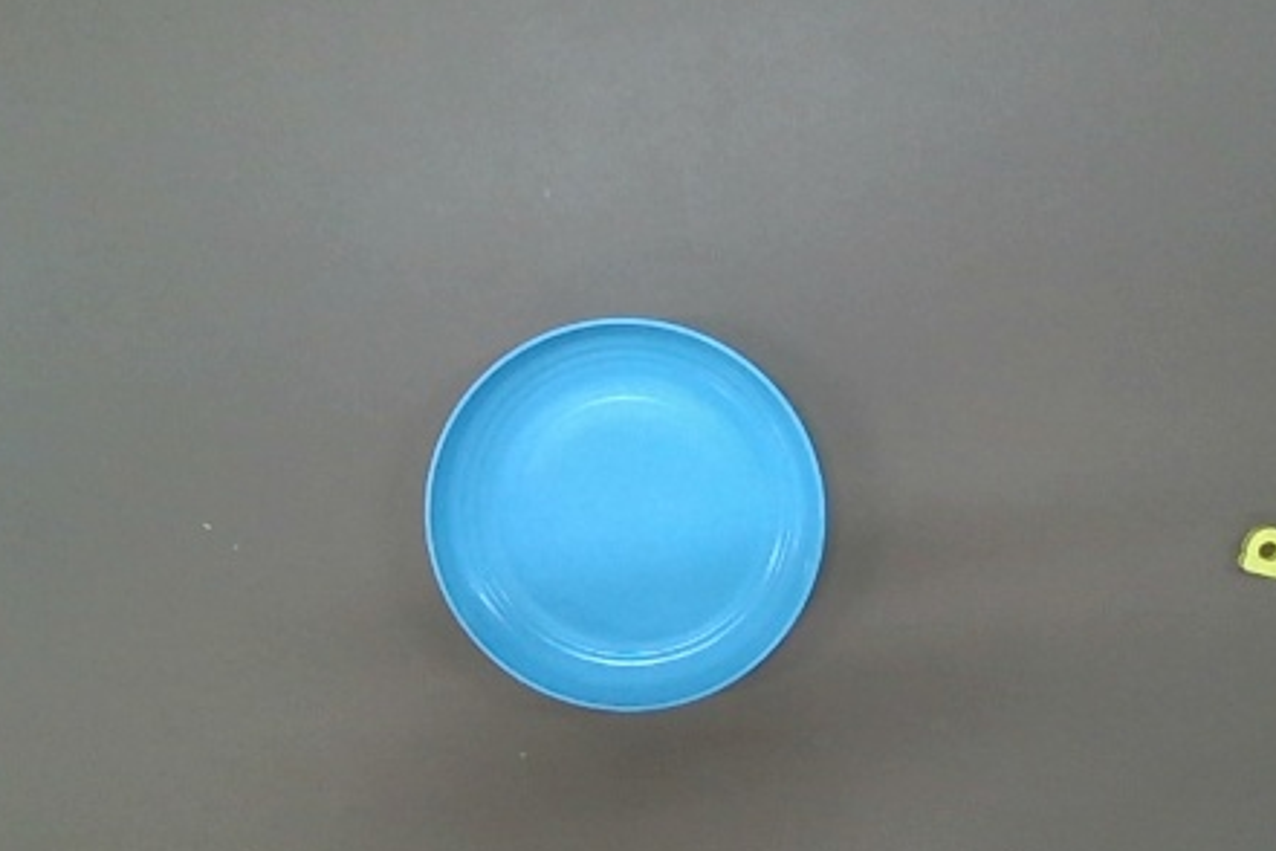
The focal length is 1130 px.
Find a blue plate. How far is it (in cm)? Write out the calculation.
Position in the image: (626, 522)
Opposite edges: (426, 515), (823, 515)
Size in pixels = 823 - 426 = 397 px
Actual size: about 19.6 cm
Distance from the camera = focal length * actual size / size in pixels = 1130 * 19.6 / 397 = 55.8 cm
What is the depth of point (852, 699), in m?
0.59
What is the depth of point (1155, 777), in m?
0.60
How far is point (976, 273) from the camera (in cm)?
56.2
